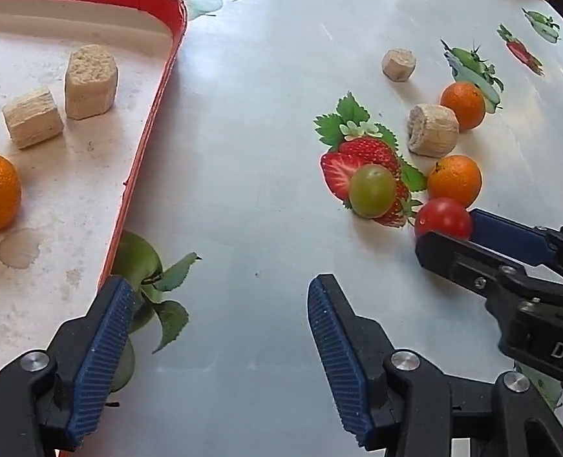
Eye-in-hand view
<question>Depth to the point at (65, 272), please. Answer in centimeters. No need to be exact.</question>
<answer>~15 centimetres.</answer>
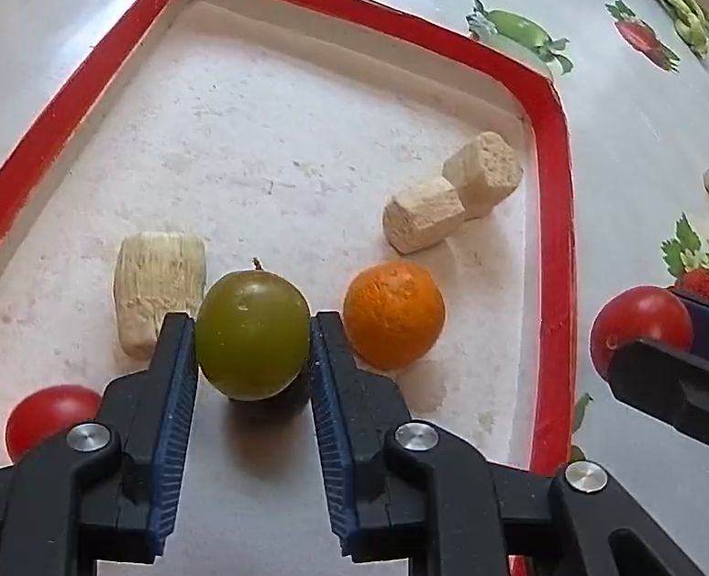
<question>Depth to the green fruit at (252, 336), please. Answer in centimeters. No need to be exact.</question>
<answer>~11 centimetres.</answer>
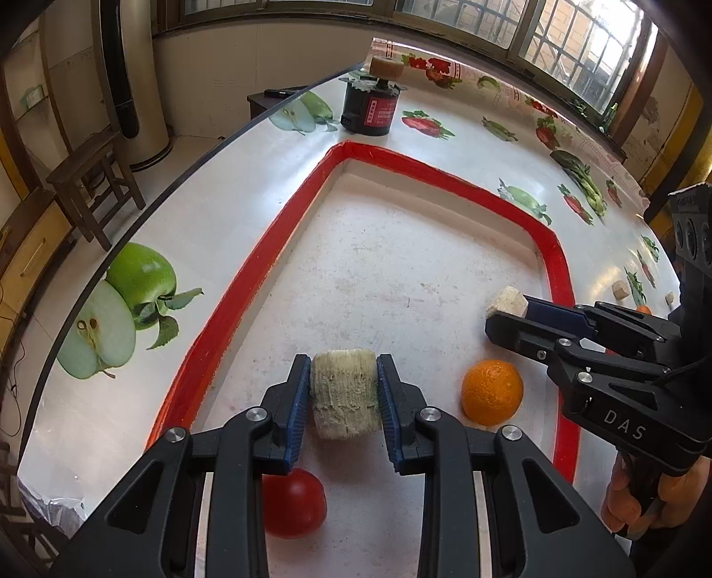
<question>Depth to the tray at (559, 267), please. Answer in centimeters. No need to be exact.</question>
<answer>~17 centimetres.</answer>
